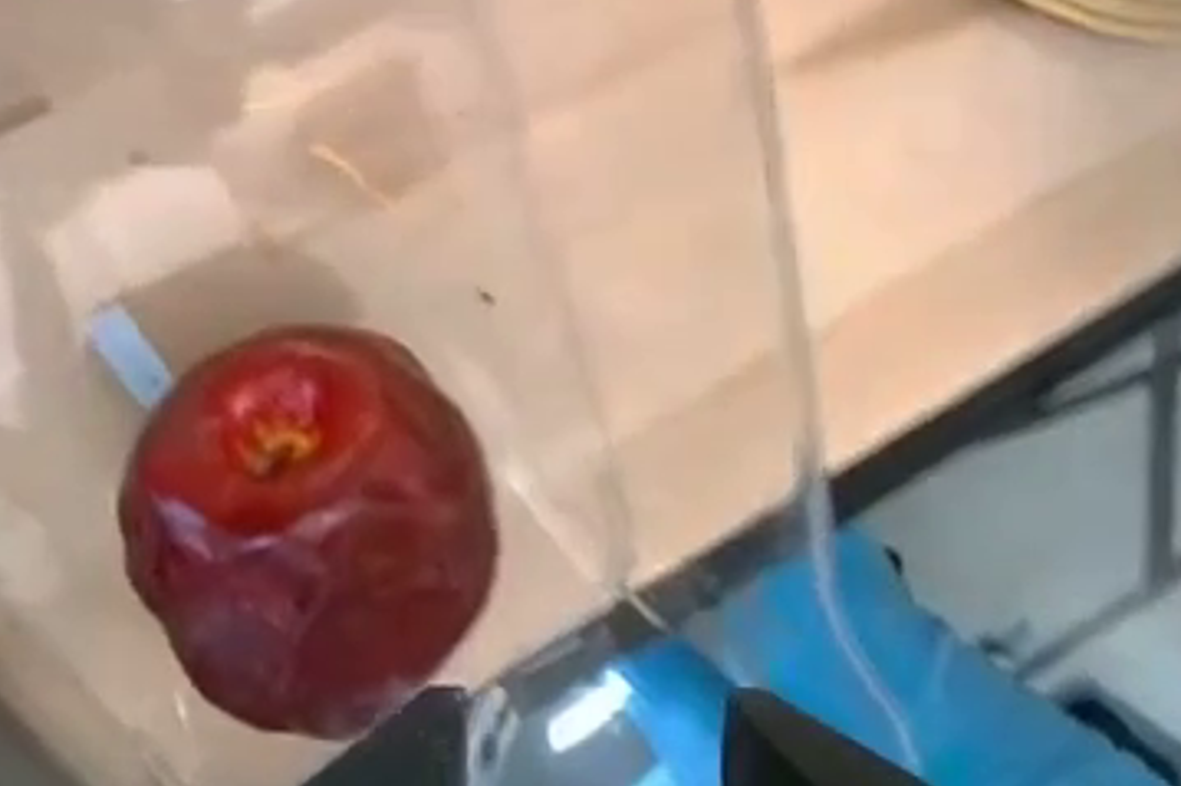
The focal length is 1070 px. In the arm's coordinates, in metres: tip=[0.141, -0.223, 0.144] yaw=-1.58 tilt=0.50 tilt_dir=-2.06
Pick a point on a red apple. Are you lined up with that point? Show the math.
Red apple: pixel (304, 494)
Spot straight below the gripper: (307, 365)
Offset right in the image ≈ -0.007 m
Offset up in the image ≈ -0.017 m
Image right, in the arm's axes = (cos(yaw), sin(yaw)) = (cos(-1.58), sin(-1.58)) = (-0.009, -1.000)
Image up, in the arm's axes = (-sin(yaw), cos(yaw)) = (1.000, -0.009)
Move = offset right × image right + offset up × image up = -0.007 × (-0.009, -1.000) + (-0.017) × (1.000, -0.009) = (-0.017, 0.007) m
Goal = tip + move = (0.141, -0.223) + (-0.017, 0.007) = (0.124, -0.216) m
Distance to move = √((-0.017)² + 0.007²) = 0.018 m
Lined up (within 0.02 m)? 0.018 < 0.02, so yes
